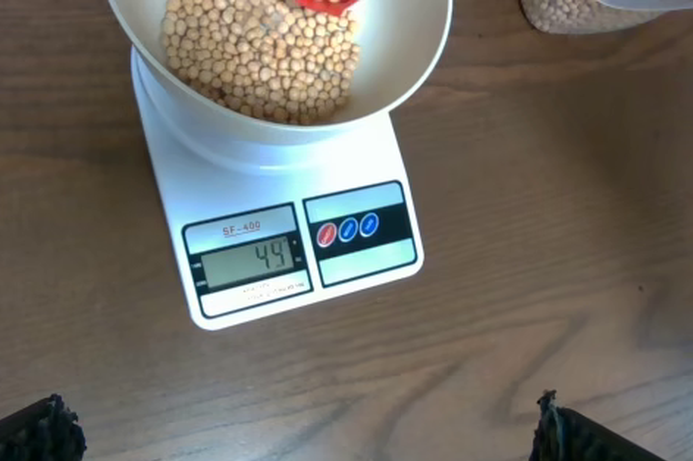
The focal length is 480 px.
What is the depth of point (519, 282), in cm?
34.4
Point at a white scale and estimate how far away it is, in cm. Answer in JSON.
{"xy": [295, 234], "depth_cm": 28.6}
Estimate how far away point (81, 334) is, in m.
0.266
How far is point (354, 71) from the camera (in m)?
0.285
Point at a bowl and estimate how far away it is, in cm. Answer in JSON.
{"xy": [405, 24], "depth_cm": 25.5}
